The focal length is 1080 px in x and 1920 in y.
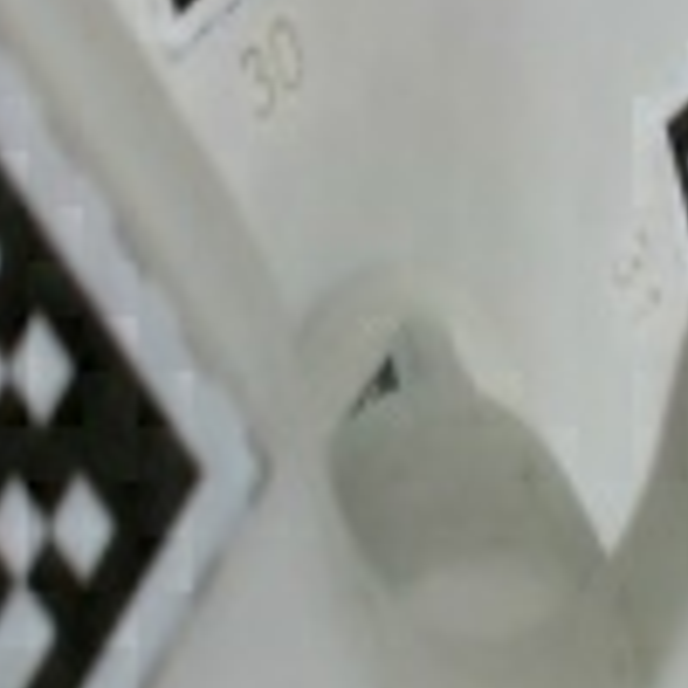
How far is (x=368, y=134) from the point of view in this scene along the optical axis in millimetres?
172

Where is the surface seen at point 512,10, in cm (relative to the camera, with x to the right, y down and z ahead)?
(2.6, -2.9, 17.1)

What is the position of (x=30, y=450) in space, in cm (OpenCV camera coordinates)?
(-1.7, 0.3, 6.0)

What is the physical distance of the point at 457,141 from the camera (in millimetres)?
172

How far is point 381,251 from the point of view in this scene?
0.174 m

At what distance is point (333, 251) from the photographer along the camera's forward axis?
17.4cm

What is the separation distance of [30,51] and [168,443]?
0.043 ft

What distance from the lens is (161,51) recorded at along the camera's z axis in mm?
170

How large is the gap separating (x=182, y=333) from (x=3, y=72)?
0.037 ft

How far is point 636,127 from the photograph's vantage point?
0.566 ft

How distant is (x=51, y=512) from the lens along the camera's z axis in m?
0.060

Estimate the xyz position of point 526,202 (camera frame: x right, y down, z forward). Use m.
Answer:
(0.029, -0.013, 0.173)

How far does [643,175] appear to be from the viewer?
0.564 ft

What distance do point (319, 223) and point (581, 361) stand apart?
4.3 cm

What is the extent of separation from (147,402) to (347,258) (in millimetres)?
115

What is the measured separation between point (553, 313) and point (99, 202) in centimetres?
12.3

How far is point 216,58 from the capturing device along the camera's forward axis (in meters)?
0.170
